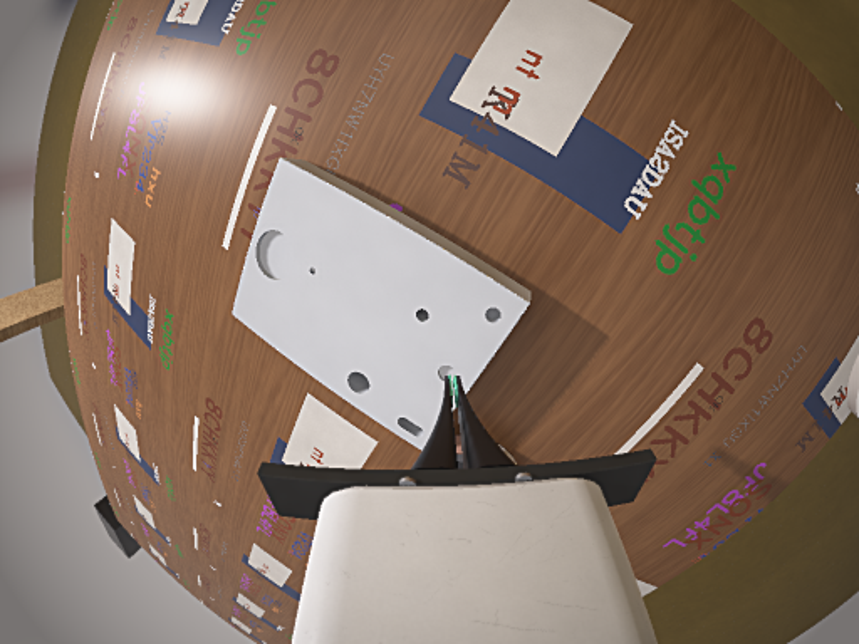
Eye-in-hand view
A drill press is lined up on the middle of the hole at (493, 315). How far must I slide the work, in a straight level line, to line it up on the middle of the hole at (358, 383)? 11.5 cm.
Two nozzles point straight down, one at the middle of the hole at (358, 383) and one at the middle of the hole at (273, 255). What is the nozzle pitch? 11.7 cm.
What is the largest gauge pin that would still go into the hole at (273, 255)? 3.9 cm.
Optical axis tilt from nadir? 25°.
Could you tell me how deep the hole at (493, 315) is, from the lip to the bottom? 0.7 cm.
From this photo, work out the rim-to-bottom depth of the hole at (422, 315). 1.1 cm.
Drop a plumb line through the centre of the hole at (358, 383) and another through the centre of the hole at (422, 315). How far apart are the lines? 7.7 cm.
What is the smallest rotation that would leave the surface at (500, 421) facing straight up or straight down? 0°.
